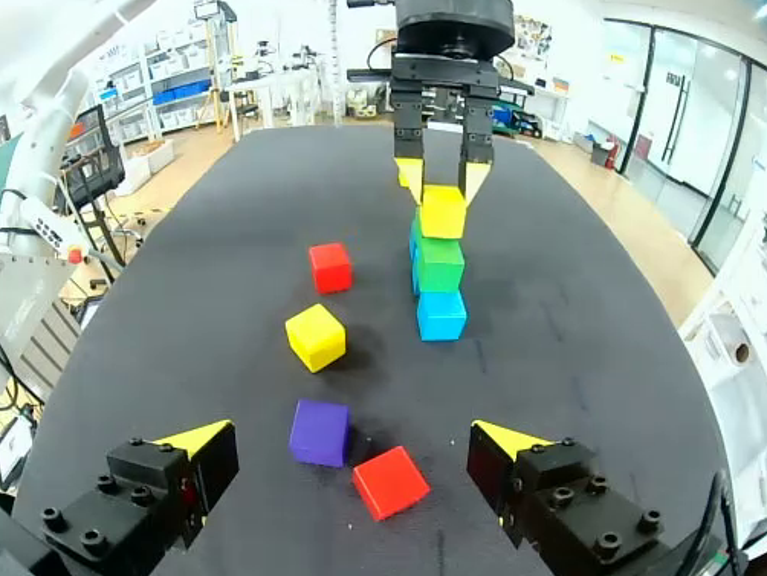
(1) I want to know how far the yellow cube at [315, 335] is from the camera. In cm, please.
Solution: Approximately 21.4 cm
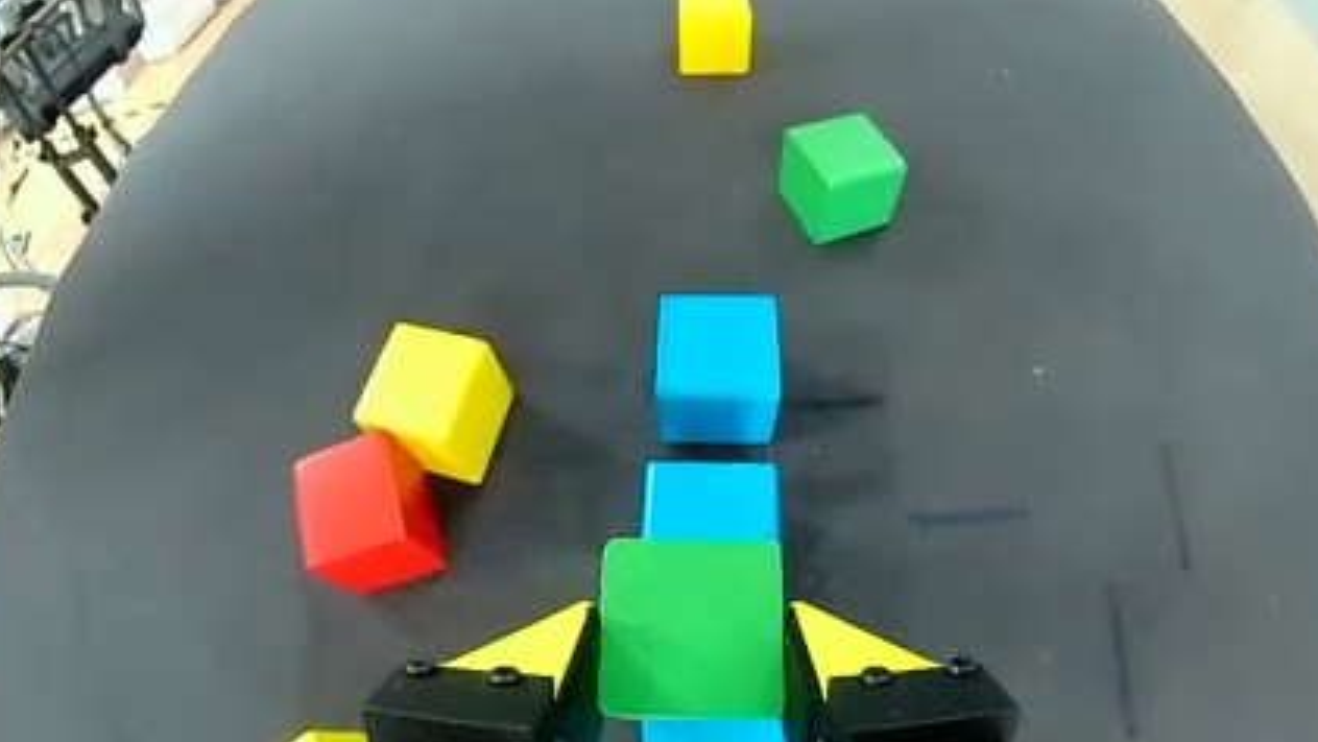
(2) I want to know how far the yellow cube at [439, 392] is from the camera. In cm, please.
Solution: Approximately 15.8 cm
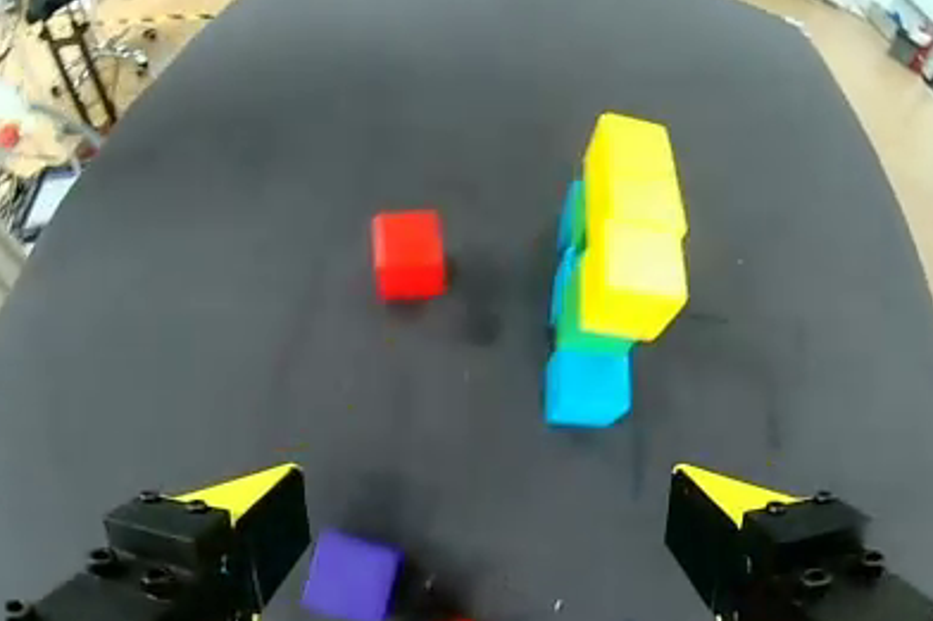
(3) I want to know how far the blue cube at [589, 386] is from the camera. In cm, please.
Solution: Approximately 20.6 cm
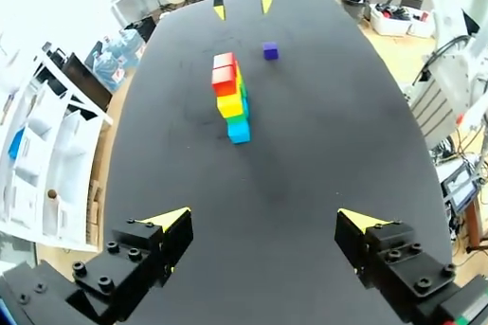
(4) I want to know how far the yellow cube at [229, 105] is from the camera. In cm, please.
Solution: Approximately 27.7 cm
